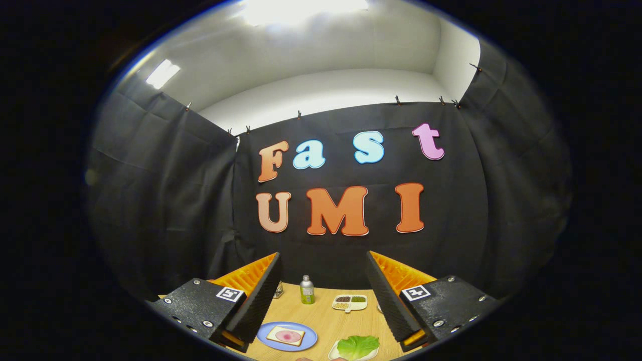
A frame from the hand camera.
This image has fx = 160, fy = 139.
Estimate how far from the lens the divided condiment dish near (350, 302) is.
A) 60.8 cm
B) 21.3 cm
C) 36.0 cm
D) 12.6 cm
A) 60.8 cm
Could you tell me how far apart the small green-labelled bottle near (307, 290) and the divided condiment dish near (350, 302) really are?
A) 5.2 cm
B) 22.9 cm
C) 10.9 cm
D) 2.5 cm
B) 22.9 cm
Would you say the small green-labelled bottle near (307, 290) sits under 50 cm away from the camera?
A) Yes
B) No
B) No
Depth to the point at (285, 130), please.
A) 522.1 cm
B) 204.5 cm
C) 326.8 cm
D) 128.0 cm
D) 128.0 cm
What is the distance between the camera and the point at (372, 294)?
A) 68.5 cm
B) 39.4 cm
A) 68.5 cm
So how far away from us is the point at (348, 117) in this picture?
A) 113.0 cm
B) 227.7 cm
A) 113.0 cm
